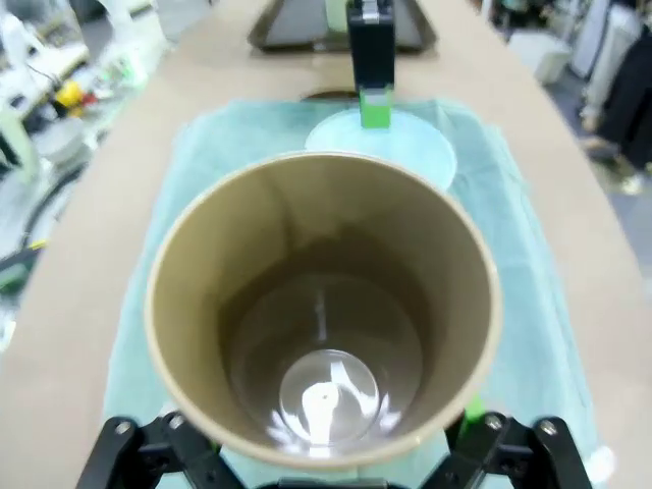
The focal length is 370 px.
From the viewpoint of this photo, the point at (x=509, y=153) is 35.0 cm away.
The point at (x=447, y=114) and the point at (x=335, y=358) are 28.7 cm apart.
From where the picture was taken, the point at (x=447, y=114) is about 34.8 cm away.
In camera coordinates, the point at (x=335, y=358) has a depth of 16.8 cm.
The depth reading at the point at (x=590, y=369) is 22.3 cm.
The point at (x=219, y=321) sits 12.2 cm from the camera.
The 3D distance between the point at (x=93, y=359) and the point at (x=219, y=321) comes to 19.5 cm.
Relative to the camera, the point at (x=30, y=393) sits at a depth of 21.7 cm.
